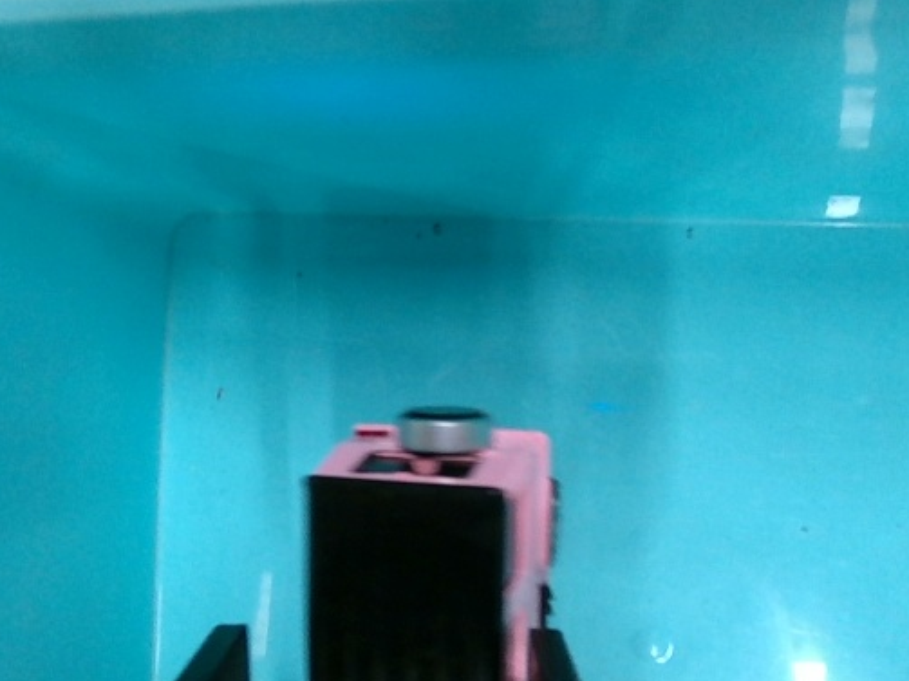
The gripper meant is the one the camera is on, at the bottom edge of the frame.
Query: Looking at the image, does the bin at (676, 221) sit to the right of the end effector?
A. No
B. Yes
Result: B
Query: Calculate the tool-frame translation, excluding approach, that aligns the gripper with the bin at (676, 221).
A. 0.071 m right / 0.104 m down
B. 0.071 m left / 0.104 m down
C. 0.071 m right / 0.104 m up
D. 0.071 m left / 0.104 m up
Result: C
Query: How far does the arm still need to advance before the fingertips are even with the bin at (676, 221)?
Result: 0.023 m
